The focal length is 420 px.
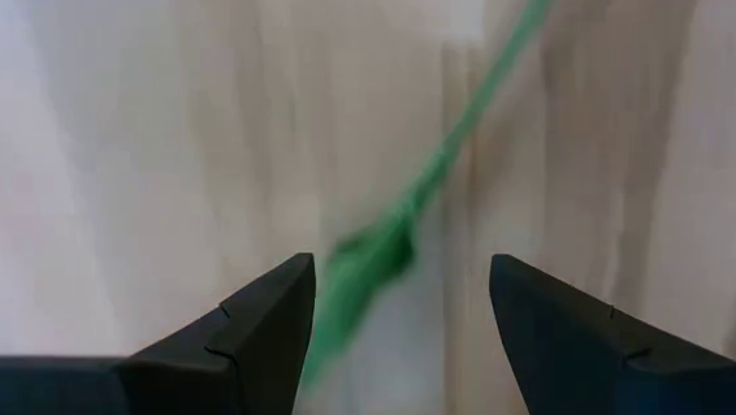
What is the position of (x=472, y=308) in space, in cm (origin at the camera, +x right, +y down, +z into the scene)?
(3.9, 3.8, 15.8)

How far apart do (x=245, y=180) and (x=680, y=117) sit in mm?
141

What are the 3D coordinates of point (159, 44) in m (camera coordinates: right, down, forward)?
(-0.064, -0.050, 0.128)

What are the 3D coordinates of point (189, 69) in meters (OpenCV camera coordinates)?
(-0.056, -0.043, 0.130)

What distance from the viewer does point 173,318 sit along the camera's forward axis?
16.5 cm

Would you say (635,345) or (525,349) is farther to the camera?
(525,349)

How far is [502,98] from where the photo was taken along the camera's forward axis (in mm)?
129

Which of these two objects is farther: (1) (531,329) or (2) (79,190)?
(2) (79,190)

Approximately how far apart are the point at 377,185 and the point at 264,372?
0.272ft

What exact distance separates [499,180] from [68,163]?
0.147 metres

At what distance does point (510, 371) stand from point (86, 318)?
17.0cm

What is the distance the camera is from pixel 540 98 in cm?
12.9

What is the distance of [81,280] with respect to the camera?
16.1 cm

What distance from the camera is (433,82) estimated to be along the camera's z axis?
0.129 meters

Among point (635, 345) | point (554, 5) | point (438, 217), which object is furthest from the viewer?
point (438, 217)

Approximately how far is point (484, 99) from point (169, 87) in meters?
0.099

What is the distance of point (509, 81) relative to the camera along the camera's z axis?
127 millimetres

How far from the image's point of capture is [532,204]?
14.2 centimetres

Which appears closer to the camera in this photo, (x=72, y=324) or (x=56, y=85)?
(x=56, y=85)

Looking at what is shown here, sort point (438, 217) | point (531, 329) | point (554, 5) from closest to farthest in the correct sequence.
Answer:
point (531, 329) < point (554, 5) < point (438, 217)

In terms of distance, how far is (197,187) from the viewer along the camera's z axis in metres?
0.145

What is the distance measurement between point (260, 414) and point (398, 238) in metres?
0.085

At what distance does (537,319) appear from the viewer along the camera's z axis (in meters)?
0.082
